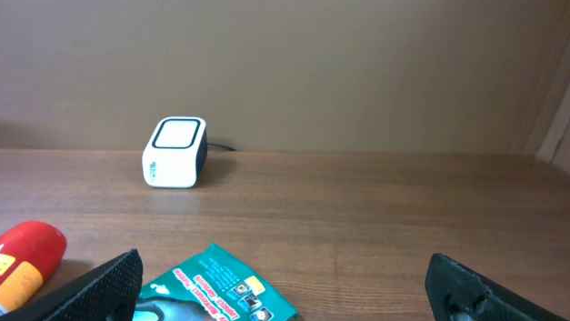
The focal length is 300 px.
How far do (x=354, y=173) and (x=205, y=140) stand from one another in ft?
0.93

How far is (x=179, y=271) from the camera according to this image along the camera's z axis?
309 mm

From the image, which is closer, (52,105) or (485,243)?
(485,243)

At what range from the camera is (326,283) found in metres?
0.32

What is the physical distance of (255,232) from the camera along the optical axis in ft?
1.30

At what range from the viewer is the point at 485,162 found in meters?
0.60

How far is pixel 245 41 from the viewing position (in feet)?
1.80

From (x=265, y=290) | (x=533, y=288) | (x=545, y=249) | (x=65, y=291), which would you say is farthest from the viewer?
(x=545, y=249)

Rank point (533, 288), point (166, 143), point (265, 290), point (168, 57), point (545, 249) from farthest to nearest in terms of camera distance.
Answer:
point (168, 57), point (166, 143), point (545, 249), point (533, 288), point (265, 290)

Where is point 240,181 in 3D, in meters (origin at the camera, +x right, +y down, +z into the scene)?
(-0.078, 0.037, 0.520)

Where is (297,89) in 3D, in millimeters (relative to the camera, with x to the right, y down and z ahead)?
(25, -141, 586)

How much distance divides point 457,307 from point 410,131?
23.35 inches

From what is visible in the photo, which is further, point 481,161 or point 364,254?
point 481,161

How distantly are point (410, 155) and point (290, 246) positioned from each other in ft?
1.26

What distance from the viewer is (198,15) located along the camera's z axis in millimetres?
530

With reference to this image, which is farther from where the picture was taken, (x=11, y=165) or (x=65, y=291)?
(x=11, y=165)

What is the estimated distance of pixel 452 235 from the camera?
15.50 inches

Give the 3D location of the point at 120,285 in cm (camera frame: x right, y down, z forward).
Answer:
(-4.7, 3.5, 8.3)

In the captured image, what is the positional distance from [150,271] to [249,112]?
0.36 meters

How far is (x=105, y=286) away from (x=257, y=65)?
0.54m

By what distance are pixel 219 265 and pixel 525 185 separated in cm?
54.7

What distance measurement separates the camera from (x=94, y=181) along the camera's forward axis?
0.52 metres

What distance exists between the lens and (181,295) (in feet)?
0.93
